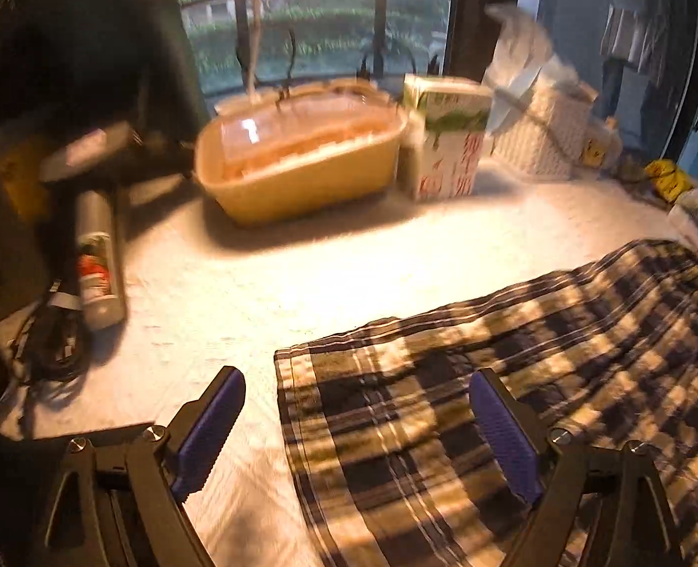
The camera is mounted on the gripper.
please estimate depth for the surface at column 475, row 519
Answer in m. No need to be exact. 0.09
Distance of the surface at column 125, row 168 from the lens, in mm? 187
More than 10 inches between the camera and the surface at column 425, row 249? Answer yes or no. no
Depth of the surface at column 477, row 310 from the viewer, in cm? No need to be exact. 17
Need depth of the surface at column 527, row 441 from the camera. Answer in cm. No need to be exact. 6
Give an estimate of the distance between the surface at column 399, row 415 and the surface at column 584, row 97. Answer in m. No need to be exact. 0.40
